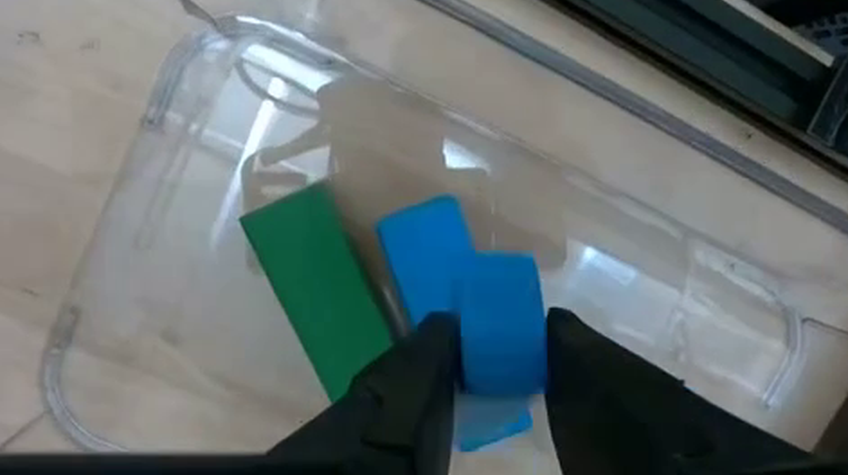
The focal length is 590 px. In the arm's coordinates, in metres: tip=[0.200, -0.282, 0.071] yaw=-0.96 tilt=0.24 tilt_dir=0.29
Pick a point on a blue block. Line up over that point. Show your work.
Blue block: pixel (499, 322)
Where the gripper would land: (508, 330)
Gap right in the picture: about -0.004 m
Gap up in the picture: about 0.004 m
Picture right, in the arm's axes = (cos(yaw), sin(yaw)) = (cos(-0.96), sin(-0.96)) = (0.574, -0.819)
Picture up, in the arm's axes = (-sin(yaw), cos(yaw)) = (0.819, 0.574)
Move = gap right * picture right + gap up * picture up = -0.004 * (0.574, -0.819) + 0.004 * (0.819, 0.574) = (0.001, 0.006) m
Goal = tip + move = (0.200, -0.282) + (0.001, 0.006) = (0.201, -0.276) m
Length of the move = sqrt(0.001^2 + 0.006^2) = 0.006 m
Lined up before moving (within 0.02 m)? 0.006 < 0.02, so yes
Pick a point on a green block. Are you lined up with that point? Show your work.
Green block: pixel (312, 294)
Where the gripper would land: (508, 330)
Gap right in the picture: about -0.045 m
Gap up in the picture: about -0.006 m, after correcting for the viewing angle (in raw pixels, the point is above the landing spot)
Picture right, in the arm's axes = (cos(yaw), sin(yaw)) = (cos(-0.96), sin(-0.96)) = (0.574, -0.819)
Picture up, in the arm's axes = (-sin(yaw), cos(yaw)) = (0.819, 0.574)
Move = gap right * picture right + gap up * picture up = -0.045 * (0.574, -0.819) + (-0.006) * (0.819, 0.574) = (-0.031, 0.033) m
Goal = tip + move = (0.200, -0.282) + (-0.031, 0.033) = (0.169, -0.249) m
Length of the move = sqrt((-0.031)^2 + 0.033^2) = 0.045 m
Lined up (within 0.02 m)? 0.045 >= 0.02, so no
